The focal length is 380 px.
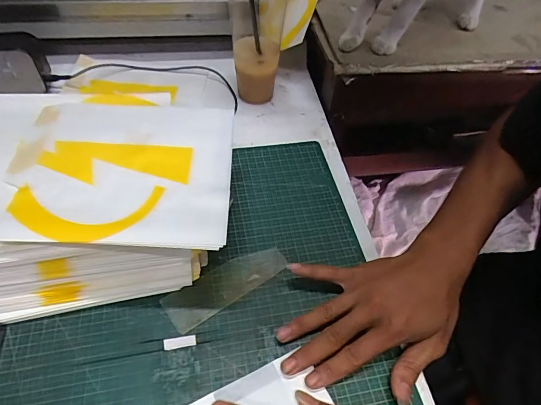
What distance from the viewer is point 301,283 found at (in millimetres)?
373

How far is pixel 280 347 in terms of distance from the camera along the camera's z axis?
1.092ft

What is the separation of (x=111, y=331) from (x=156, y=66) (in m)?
0.425

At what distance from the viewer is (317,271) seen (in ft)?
1.166

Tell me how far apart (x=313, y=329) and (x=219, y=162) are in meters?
0.177

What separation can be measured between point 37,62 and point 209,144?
1.074ft

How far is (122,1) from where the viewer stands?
1.796 feet

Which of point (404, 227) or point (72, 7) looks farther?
point (404, 227)

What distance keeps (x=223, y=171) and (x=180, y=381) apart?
0.184 meters

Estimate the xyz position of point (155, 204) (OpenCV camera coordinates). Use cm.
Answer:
(-9.7, 0.2, 32.3)

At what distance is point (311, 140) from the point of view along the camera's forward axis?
20.09 inches

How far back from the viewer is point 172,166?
35.7cm

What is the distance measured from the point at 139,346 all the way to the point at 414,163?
0.936 meters

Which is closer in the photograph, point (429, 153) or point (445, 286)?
point (445, 286)

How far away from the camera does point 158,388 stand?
0.310 metres

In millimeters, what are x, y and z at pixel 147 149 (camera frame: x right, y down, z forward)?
(-116, -50, 362)

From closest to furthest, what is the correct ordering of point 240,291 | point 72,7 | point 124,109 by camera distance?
point 240,291, point 124,109, point 72,7

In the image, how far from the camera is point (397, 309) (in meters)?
0.321

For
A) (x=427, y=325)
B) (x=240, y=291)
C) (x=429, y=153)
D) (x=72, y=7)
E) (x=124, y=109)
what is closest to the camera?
(x=427, y=325)

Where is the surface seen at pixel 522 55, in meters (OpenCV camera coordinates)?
(0.349, -0.203, 0.526)

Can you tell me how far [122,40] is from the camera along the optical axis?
1.955ft

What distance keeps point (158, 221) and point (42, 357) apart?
157 millimetres

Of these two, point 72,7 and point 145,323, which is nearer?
point 145,323
